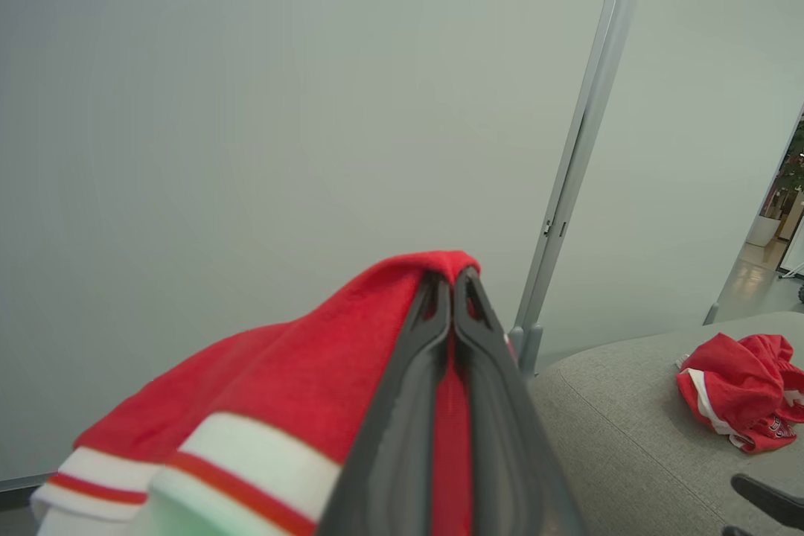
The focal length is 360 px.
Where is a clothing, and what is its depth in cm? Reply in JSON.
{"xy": [748, 393], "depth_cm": 37.7}
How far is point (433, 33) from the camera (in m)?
0.511
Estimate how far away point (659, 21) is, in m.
0.710
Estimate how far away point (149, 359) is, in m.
0.493
